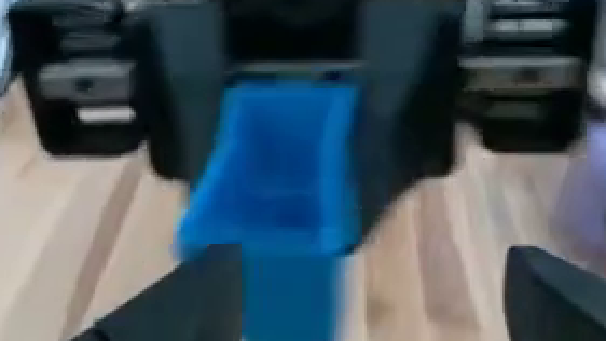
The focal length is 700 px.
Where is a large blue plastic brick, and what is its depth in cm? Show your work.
Position in the image: (274, 201)
Edges: (192, 202), (357, 234)
Apparent size = √((357 - 192)² + (234 - 202)²) = 168 px
True size ≈ 3.6 cm
Depth = focal length × true size / apparent size = 700 × 3.6 / 168 = 15.0 cm
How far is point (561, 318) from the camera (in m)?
0.086
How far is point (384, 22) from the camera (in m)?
0.204
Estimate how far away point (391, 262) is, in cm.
53.0
